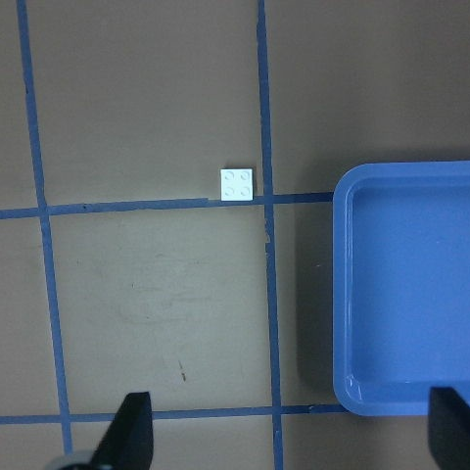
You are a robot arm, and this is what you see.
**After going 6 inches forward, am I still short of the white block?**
Yes

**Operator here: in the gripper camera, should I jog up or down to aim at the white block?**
Shift up, then it points at the white block.

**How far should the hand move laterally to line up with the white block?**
From here, 1.2 inches left.

